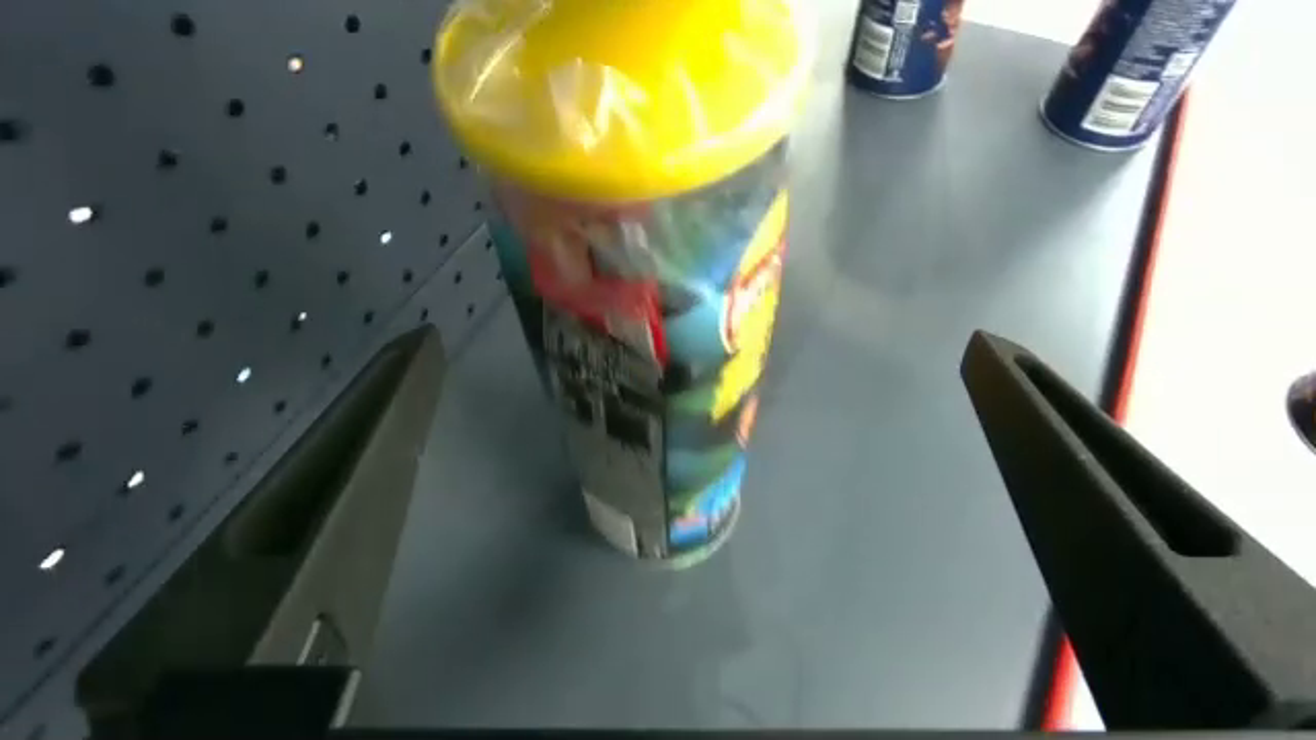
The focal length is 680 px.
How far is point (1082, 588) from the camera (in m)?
0.091
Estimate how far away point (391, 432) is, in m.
0.105
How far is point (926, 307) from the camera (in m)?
0.347
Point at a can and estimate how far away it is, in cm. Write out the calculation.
Location: (901, 48)
Opposite edges: (855, 37), (950, 53)
Size in pixels = √((950 - 855)² + (53 - 37)²) = 96 px
True size ≈ 5.9 cm
Depth = focal length × true size / size in pixels = 680 × 5.9 / 96 = 41.8 cm
